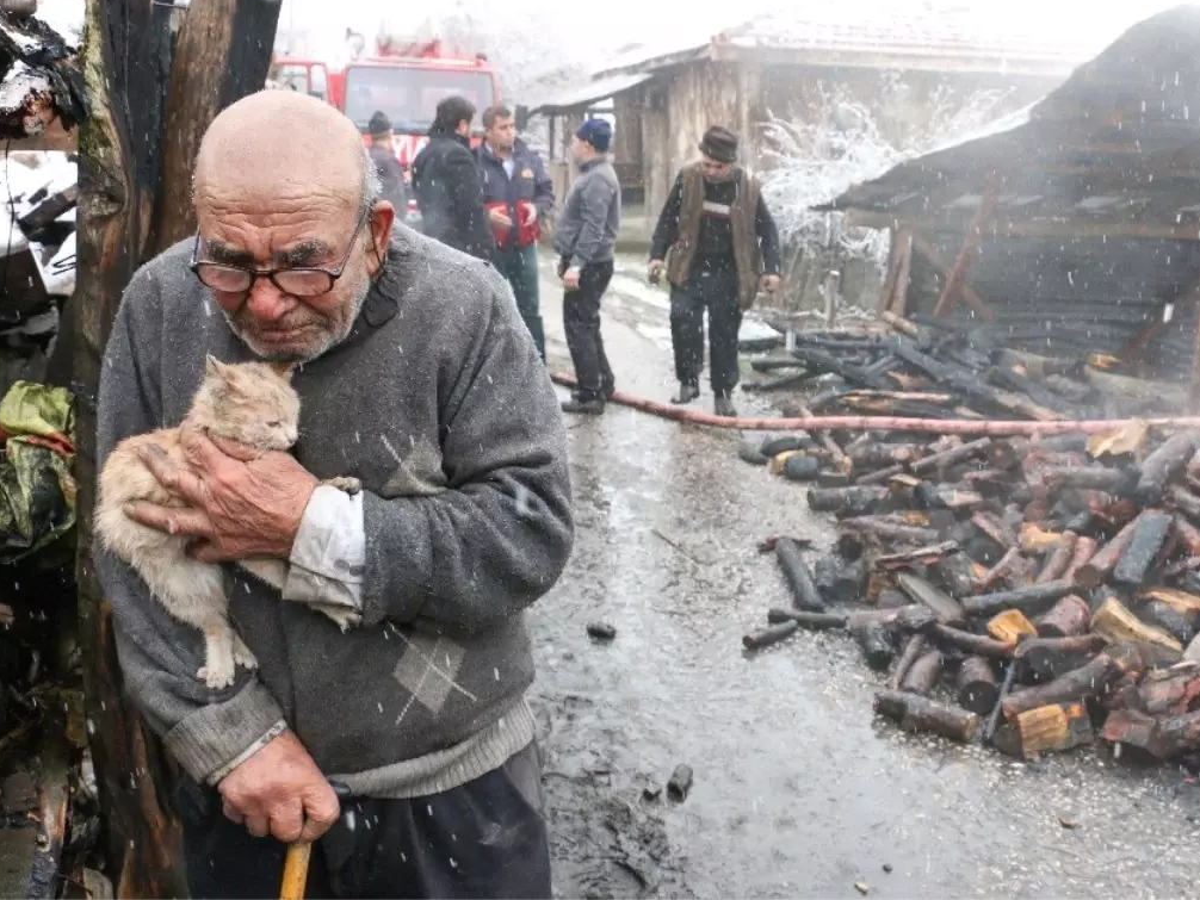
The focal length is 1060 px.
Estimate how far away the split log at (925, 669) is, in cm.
489.1
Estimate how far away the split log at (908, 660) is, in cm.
503.5
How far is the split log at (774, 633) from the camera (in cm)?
529.3
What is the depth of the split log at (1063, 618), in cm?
512.5
